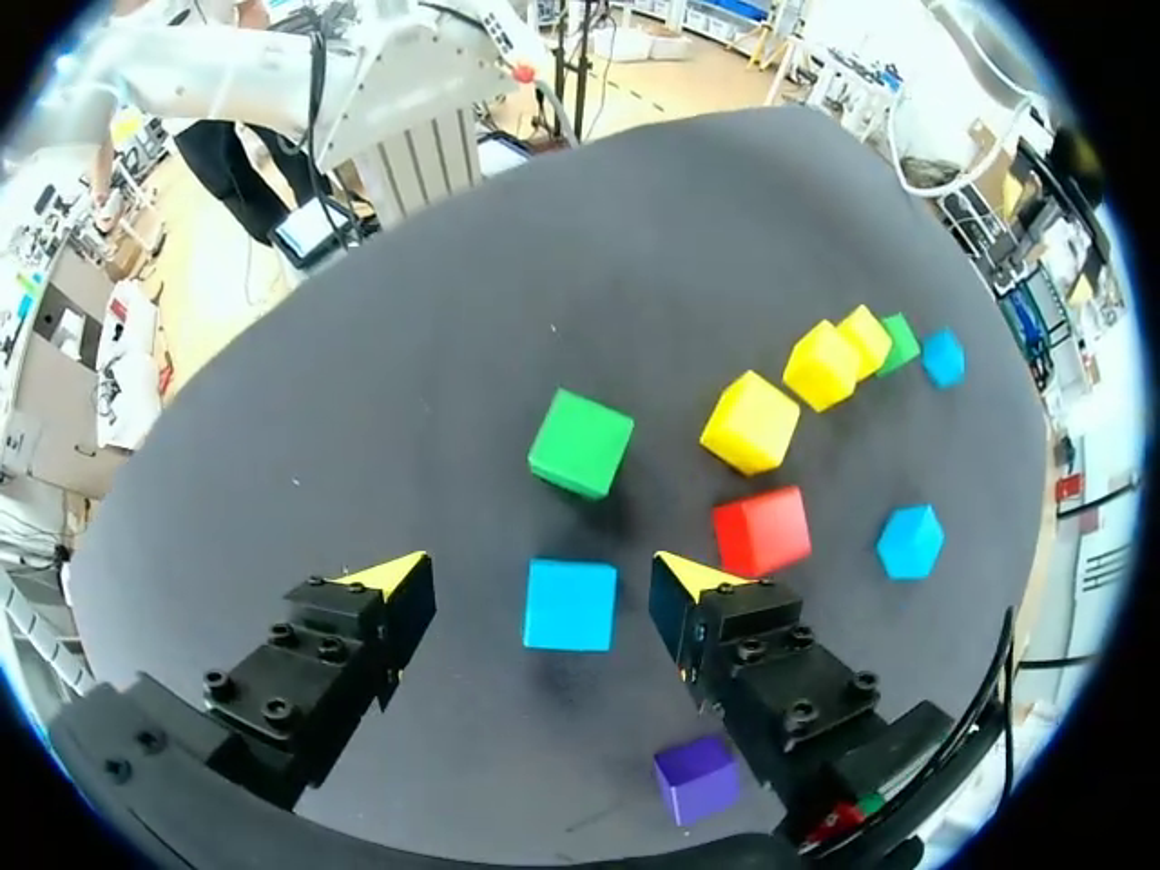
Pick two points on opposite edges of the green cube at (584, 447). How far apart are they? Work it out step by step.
True size ≈ 3.0 cm
Opposite edges: (541, 429), (619, 462)
Size in pixels = √((619 − 541)² + (462 − 429)²) = 85 px
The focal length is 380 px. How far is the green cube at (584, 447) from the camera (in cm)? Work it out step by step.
Distance = focal length × true size ÷ size in pixels = 380 × 3.0 ÷ 85 = 13.4 cm
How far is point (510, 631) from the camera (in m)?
0.140
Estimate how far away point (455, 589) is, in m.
0.144
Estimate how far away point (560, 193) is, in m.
0.214
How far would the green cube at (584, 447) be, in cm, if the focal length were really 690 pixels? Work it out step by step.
Distance = focal length × true size ÷ size in pixels = 690 × 3.0 ÷ 85 = 24.4 cm
